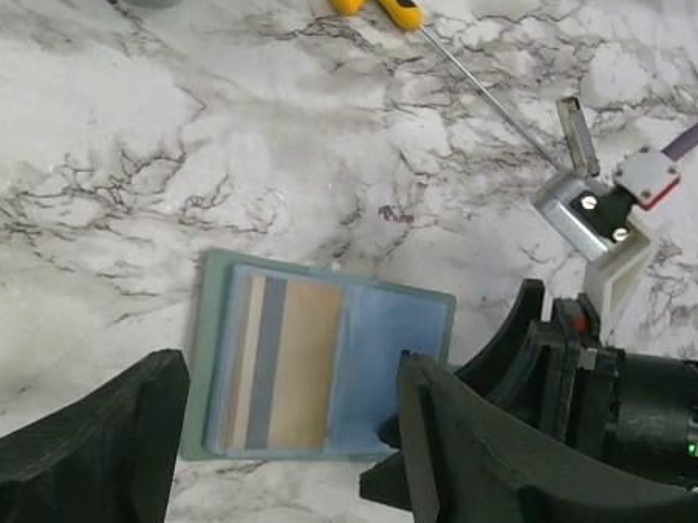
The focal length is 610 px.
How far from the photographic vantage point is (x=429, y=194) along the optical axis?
1.228ft

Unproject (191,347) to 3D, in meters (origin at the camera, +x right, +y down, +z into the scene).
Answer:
(-0.078, 0.043, 0.296)

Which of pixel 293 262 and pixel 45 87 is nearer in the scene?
pixel 45 87

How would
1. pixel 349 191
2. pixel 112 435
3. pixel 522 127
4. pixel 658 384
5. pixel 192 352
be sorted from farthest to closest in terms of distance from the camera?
pixel 522 127, pixel 349 191, pixel 192 352, pixel 658 384, pixel 112 435

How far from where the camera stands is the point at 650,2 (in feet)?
1.61

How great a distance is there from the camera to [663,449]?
249mm

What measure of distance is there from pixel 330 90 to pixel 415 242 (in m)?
0.10

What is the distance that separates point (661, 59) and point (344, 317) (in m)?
0.35

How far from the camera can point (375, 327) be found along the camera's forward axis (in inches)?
13.42

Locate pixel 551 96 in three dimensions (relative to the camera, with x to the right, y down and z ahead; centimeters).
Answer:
(14.0, -11.4, 43.1)

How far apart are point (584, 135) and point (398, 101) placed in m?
0.15

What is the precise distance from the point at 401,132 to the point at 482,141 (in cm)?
6.3

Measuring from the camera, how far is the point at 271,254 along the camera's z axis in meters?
0.32

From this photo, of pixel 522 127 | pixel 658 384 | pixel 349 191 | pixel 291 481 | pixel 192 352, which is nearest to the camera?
pixel 658 384

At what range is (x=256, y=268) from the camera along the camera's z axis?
1.013 ft

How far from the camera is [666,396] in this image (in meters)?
0.25

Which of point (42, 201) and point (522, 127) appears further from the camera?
point (522, 127)

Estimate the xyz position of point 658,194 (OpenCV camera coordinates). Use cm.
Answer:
(12.5, -2.7, 25.2)

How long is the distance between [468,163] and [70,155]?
0.772ft

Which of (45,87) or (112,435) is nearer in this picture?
(112,435)

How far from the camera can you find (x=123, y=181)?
0.922 feet

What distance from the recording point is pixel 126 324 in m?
0.28

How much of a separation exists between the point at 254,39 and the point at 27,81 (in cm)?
11.3
